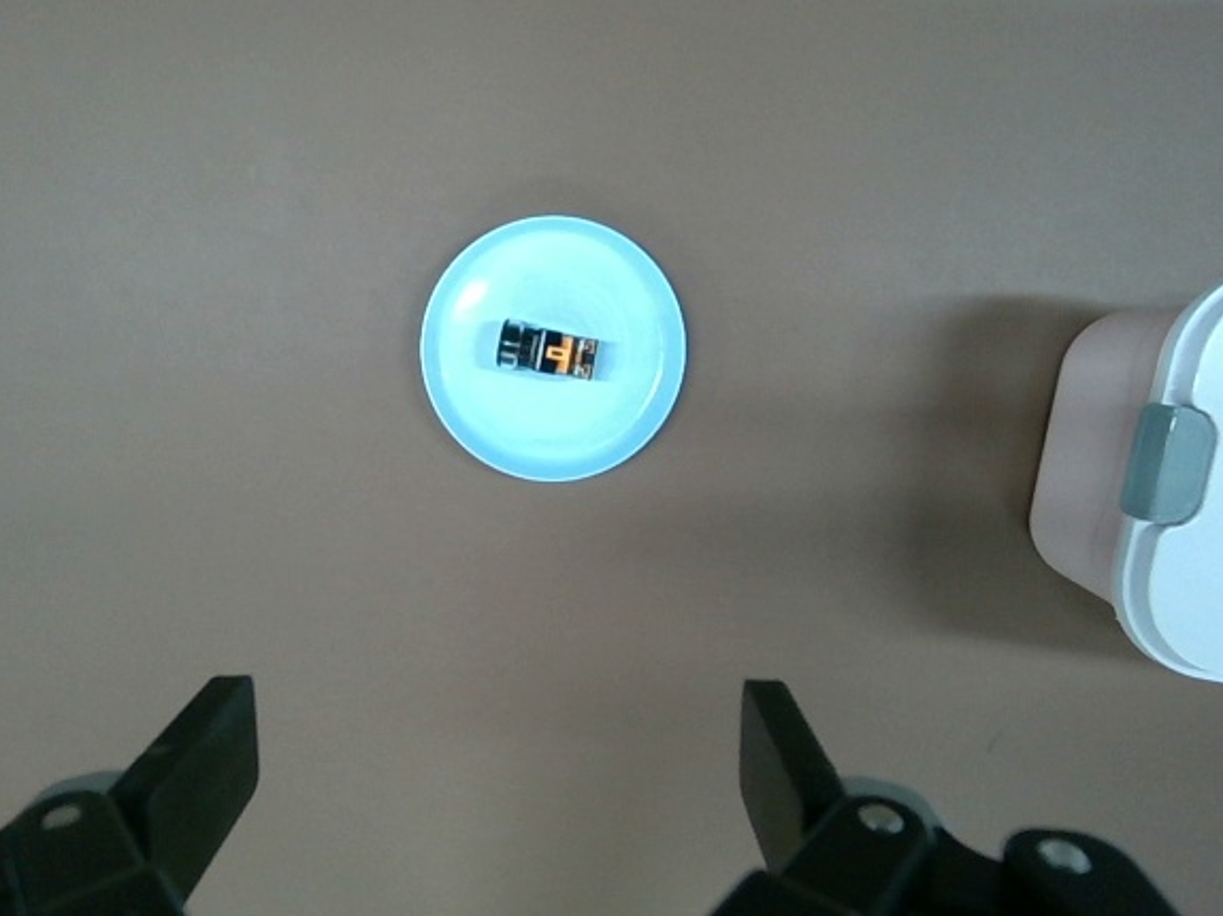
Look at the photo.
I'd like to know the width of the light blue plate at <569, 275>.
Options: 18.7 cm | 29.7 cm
18.7 cm
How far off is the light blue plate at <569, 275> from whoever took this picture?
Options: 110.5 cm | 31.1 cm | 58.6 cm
58.6 cm
